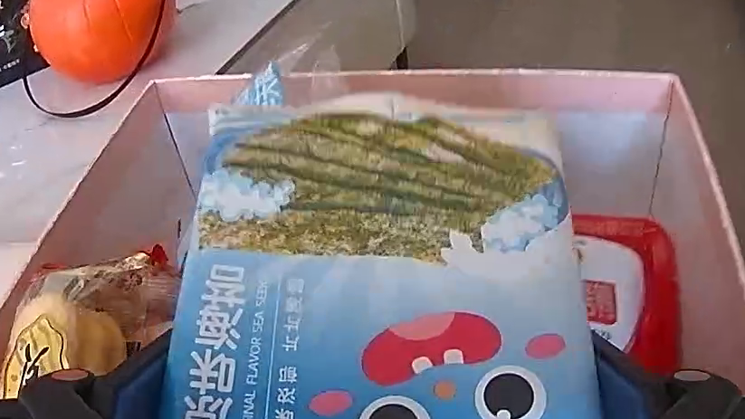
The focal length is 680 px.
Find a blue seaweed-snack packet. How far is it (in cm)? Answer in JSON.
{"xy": [384, 294], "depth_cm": 12.8}
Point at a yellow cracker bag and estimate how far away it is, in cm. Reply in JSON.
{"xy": [71, 339], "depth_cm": 14.5}
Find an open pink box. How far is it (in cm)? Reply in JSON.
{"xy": [714, 222], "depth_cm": 16.8}
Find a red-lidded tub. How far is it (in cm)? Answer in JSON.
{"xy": [628, 285], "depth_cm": 20.2}
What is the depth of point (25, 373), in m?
0.145
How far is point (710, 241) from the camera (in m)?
0.171
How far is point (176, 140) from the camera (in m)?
0.265
